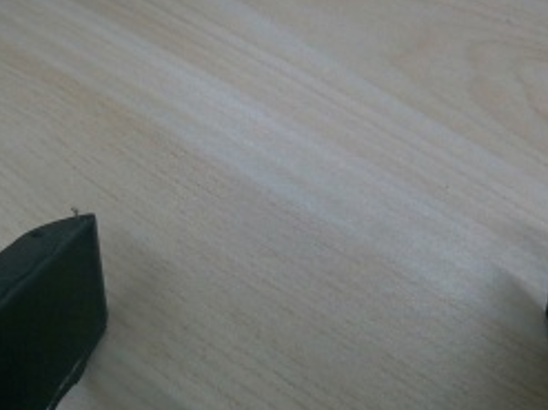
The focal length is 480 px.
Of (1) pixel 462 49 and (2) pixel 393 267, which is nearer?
(2) pixel 393 267

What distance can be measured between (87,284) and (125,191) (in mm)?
38

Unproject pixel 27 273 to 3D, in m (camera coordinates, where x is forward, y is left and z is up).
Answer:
(0.065, 0.033, -0.009)

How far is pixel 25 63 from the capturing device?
0.131 metres

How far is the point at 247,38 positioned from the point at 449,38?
57mm

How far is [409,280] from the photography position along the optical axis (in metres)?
0.102

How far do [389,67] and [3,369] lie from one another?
11.1 centimetres

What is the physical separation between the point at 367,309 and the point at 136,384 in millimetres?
48

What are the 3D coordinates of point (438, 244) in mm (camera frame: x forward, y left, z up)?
(106, -36, -9)

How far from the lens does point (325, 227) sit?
0.354ft

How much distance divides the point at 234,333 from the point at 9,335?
0.150 ft

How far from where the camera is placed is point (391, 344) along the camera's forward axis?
9.6 cm

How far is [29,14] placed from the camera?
0.140 m

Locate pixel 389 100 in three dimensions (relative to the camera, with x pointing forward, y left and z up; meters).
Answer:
(0.124, -0.030, 0.027)

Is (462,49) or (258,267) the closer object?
(258,267)

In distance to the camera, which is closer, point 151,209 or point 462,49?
point 151,209

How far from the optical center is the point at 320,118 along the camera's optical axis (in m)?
0.122

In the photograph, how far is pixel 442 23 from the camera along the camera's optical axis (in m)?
0.137

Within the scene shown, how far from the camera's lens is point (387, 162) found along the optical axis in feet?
0.379

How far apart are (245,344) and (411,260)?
40 mm

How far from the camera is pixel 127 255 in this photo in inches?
4.15
